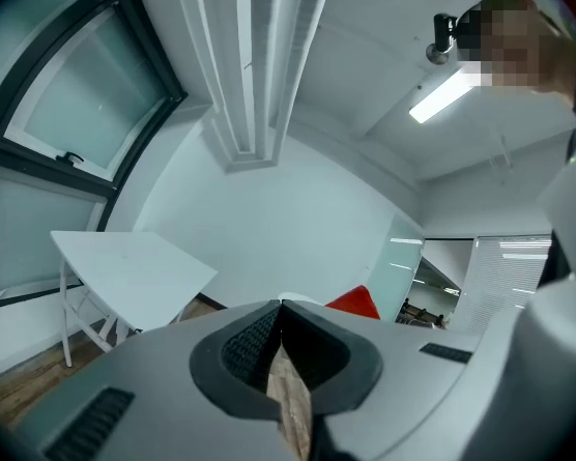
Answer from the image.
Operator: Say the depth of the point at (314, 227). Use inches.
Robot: 77.2 in
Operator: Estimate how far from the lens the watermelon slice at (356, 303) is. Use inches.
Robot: 5.3 in
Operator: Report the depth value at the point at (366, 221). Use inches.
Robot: 82.8 in
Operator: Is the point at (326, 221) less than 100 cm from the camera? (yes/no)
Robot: no
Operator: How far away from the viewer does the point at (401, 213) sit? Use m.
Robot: 2.224 m
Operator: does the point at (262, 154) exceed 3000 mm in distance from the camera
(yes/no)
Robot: no
